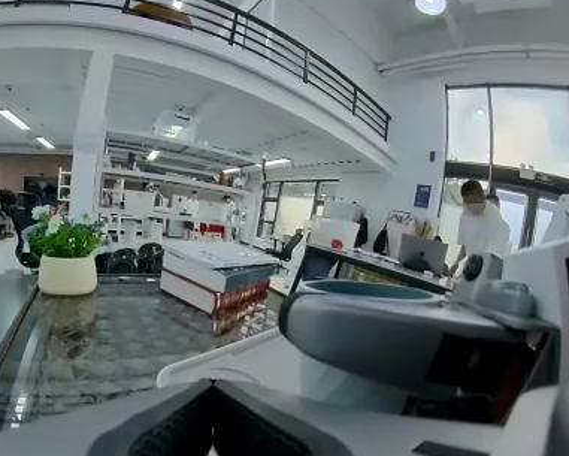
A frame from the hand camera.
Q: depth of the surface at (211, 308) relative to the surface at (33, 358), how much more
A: approx. 267 mm
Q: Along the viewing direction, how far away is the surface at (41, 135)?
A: approx. 3149 mm
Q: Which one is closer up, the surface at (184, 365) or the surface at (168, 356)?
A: the surface at (184, 365)
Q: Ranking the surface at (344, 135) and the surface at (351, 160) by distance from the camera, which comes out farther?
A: the surface at (351, 160)
